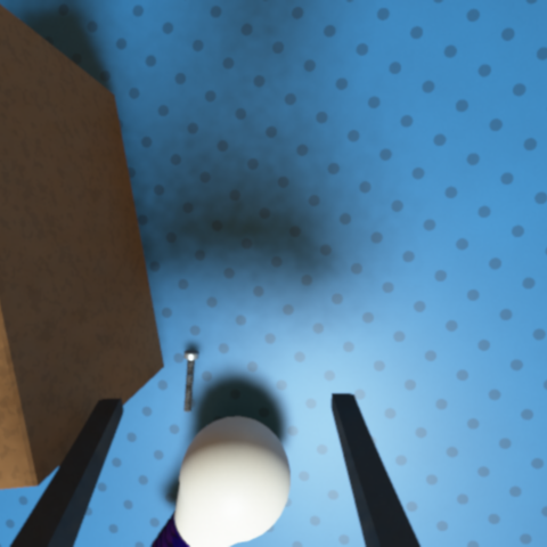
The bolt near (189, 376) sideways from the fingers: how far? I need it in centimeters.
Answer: 2.2 cm left
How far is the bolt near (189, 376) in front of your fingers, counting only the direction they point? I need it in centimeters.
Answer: 5.5 cm
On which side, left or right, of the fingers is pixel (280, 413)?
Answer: right
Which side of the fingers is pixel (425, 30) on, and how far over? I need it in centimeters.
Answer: 8.6 cm right
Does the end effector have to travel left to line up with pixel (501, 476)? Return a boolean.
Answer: false
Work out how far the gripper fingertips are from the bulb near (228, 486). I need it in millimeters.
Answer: 45 mm
